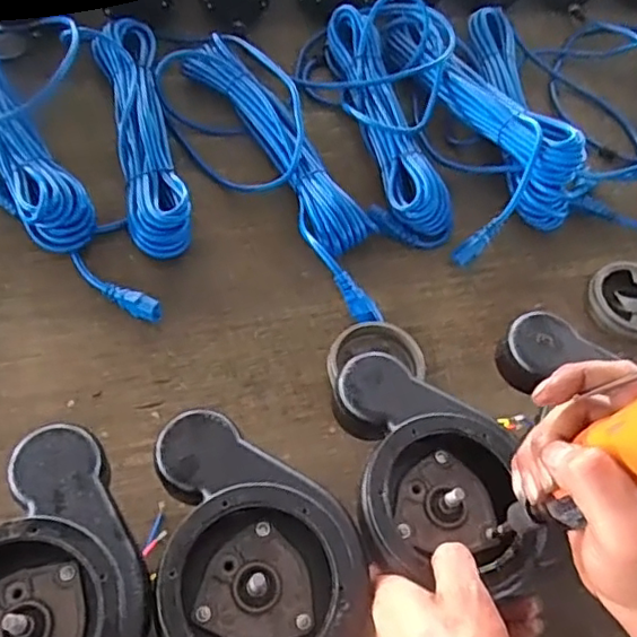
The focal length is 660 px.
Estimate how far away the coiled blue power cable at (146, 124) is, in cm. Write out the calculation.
Edges: (121, 18), (169, 259)
True span ≈ 28.2 cm
Span in the image = sqrt((169 - 121)^2 + (259 - 18)^2) = 246 px
Distance = focal length * true span / span in the image = 660 * 28.2 / 246 = 75.7 cm
